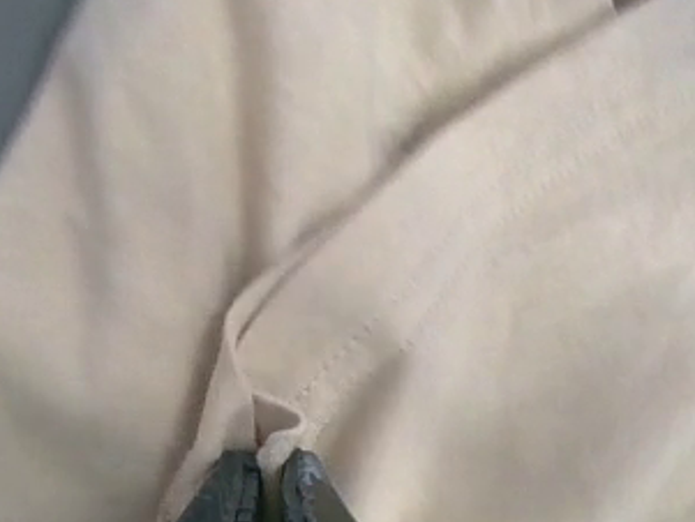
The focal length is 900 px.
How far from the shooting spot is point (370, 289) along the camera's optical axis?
6.19 inches

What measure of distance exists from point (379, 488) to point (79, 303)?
0.058 m

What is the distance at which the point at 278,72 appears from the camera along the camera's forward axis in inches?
6.03

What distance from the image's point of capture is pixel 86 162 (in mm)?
147

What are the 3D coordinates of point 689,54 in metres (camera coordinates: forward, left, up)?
(0.196, -0.069, 0.041)

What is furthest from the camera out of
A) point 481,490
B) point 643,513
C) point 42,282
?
point 643,513

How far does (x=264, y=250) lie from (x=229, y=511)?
0.052m

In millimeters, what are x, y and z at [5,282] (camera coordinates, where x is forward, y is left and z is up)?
(137, 53, -3)

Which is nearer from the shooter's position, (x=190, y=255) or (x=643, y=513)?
(x=190, y=255)

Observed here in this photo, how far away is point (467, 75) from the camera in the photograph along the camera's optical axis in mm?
179

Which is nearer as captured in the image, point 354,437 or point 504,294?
point 354,437

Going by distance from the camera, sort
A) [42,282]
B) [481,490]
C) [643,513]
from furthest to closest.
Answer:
[643,513] → [481,490] → [42,282]

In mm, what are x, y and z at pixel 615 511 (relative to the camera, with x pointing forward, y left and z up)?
(166, -49, -46)

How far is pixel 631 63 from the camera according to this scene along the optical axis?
190 mm

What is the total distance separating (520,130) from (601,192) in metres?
0.021

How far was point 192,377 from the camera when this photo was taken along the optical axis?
144 millimetres

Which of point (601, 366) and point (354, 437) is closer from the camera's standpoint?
point (354, 437)

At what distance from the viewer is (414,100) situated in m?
0.174

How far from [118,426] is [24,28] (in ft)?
0.256

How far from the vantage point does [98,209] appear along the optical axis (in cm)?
14.5

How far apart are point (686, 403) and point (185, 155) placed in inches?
4.24

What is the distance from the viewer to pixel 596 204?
186mm

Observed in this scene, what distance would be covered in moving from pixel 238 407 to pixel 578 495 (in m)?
0.066
